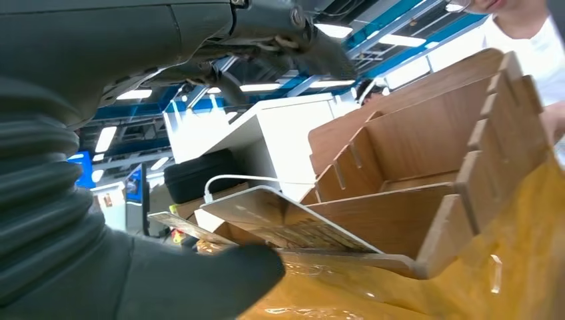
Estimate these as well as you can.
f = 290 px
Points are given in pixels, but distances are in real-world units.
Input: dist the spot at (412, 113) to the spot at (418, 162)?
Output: Straight line: 0.031 meters.
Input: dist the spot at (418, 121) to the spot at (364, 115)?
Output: Straight line: 0.052 meters.
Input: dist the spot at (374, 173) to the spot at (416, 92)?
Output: Straight line: 0.059 meters.
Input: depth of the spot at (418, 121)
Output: The camera is 0.177 meters from the spot at (418, 121).
